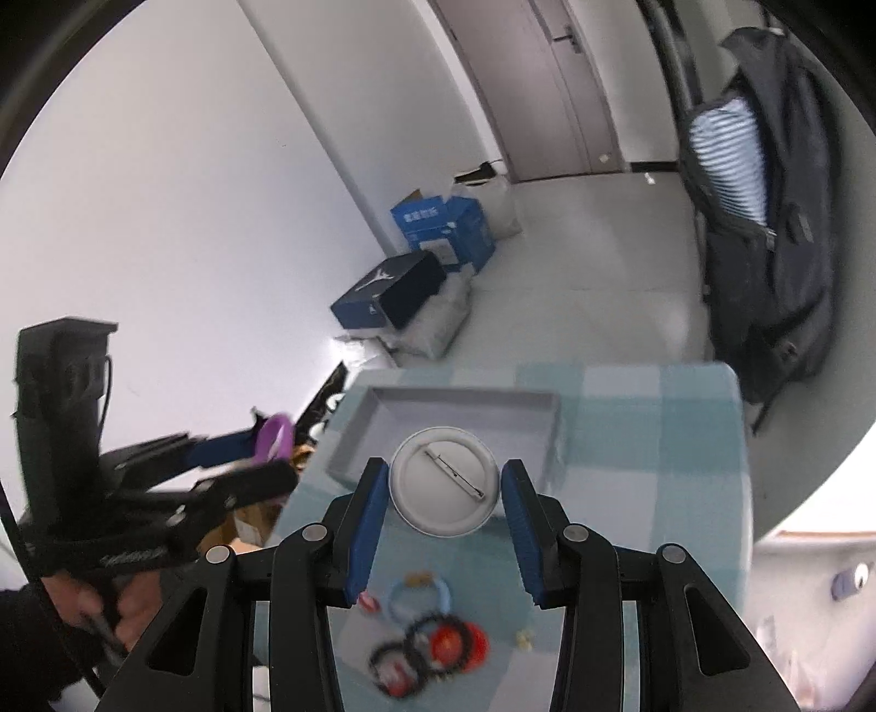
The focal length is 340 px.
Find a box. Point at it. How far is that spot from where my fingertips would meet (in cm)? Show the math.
Where the fingertips would meet: at (450, 472), depth ≈ 12.9 cm
Box: at (387, 297), depth ≈ 99.7 cm
Ahead = object depth − fingertip depth = 99.7 − 12.9 = 86.8 cm
Right of the fingertips ≈ -18.2 cm
Down from the fingertips ≈ -28.4 cm
Distance = √(ahead² + right² + down²) = √(86.8² + (-18.2)² + (-28.4)²) = 93.1 cm
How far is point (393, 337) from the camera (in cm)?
108.2
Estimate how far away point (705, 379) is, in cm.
23.9
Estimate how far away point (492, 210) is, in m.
1.381
